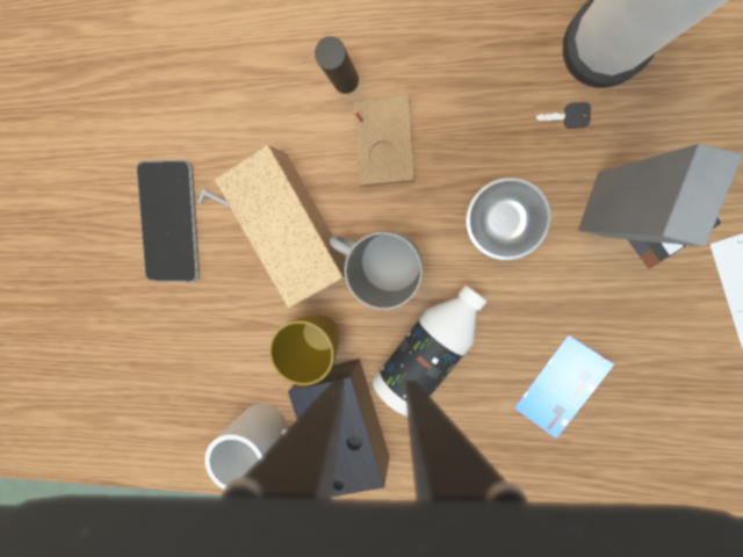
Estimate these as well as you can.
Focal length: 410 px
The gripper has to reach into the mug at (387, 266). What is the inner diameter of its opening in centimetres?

7 cm

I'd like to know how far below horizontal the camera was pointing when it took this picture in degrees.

79 degrees

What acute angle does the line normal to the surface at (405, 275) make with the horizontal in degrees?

89 degrees

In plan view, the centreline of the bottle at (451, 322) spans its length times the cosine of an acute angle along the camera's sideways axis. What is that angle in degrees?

55 degrees

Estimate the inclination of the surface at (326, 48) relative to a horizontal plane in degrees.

0 degrees

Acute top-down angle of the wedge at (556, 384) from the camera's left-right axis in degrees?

59 degrees

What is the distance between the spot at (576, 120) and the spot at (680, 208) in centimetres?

20 cm

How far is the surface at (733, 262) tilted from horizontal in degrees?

0 degrees

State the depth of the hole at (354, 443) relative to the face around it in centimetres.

1 cm

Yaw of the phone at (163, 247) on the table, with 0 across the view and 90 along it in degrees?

90 degrees

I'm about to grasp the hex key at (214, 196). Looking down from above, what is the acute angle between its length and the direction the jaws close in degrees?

25 degrees

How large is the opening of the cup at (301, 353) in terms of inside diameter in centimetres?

7 cm

